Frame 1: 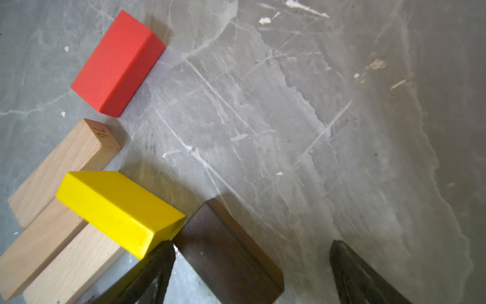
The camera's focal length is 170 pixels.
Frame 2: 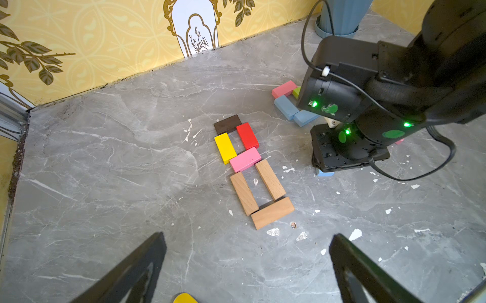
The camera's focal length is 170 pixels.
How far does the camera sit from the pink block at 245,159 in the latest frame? 13.5 in
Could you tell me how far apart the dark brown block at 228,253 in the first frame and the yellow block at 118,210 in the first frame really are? 2.3 in
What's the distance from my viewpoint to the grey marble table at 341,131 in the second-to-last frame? 3.9 in
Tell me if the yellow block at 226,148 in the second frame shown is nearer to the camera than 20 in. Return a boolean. True
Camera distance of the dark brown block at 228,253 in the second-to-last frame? 3.4 in
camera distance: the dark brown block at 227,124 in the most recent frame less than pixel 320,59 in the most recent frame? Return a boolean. False
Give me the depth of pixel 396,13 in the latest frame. 23.4 in
